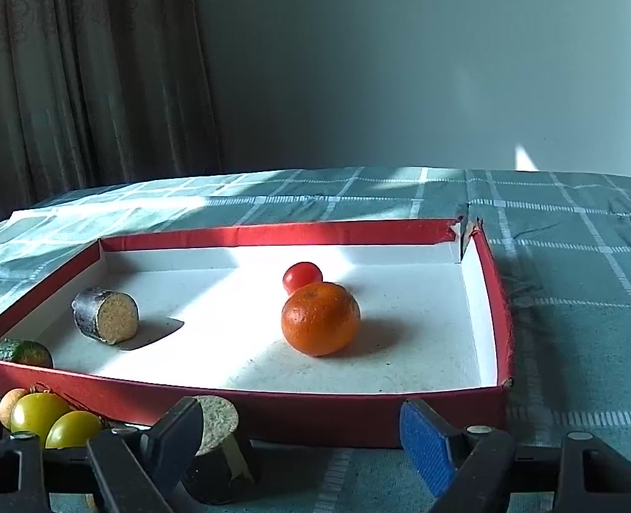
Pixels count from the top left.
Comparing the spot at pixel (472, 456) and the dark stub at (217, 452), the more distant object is the dark stub at (217, 452).
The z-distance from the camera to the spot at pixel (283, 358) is 25.6 cm.
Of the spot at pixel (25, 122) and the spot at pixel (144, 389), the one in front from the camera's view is the spot at pixel (144, 389).
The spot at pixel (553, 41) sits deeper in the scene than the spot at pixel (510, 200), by 36.9 cm.
